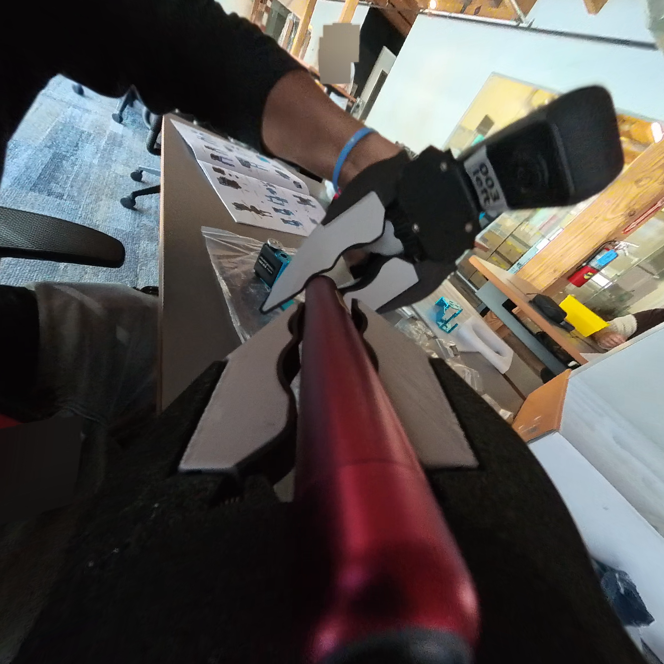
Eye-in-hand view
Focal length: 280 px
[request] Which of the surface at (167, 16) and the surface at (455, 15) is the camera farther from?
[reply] the surface at (455, 15)
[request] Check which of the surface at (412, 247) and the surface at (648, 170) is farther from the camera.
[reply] the surface at (648, 170)
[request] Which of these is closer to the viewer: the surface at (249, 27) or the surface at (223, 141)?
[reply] the surface at (249, 27)
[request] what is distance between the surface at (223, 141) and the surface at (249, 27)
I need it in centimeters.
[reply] 52.8 centimetres
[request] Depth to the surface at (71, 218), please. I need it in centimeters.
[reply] 131.0 centimetres
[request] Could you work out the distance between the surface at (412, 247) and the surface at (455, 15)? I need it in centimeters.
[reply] 705.1 centimetres
